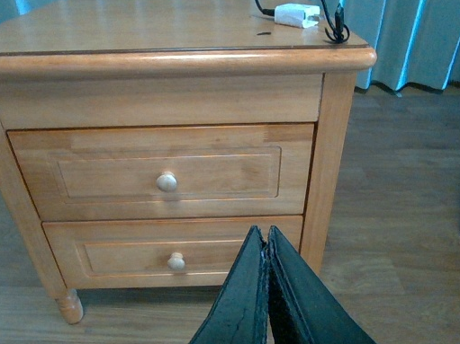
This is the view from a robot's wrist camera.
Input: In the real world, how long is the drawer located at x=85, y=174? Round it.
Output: 37cm
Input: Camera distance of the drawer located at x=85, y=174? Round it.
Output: 46cm
